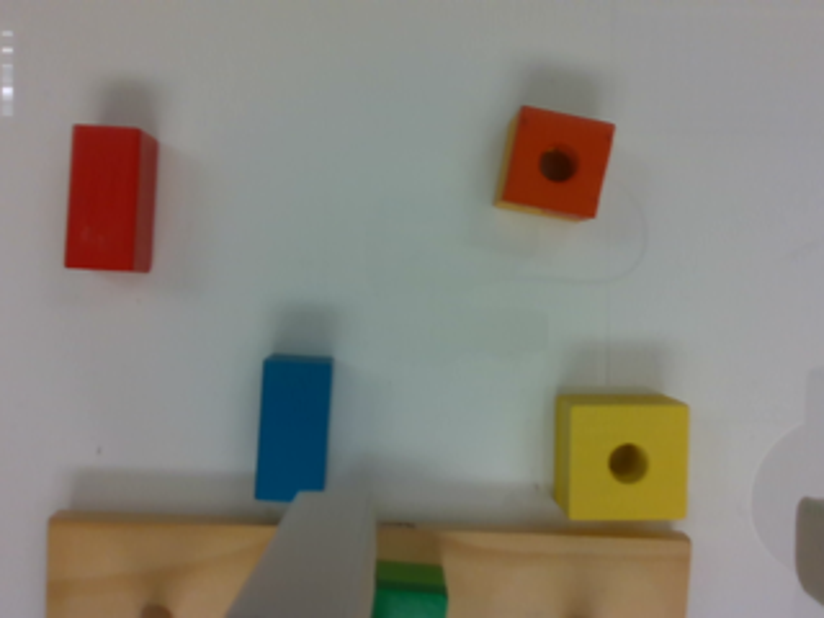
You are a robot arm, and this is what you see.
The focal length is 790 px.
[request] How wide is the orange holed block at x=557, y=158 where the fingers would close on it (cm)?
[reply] 4.2
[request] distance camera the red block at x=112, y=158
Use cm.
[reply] 32.8
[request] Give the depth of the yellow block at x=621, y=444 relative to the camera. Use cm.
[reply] 33.7
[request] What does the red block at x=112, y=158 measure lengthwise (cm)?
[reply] 5.9
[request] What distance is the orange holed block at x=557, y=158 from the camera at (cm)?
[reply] 34.3
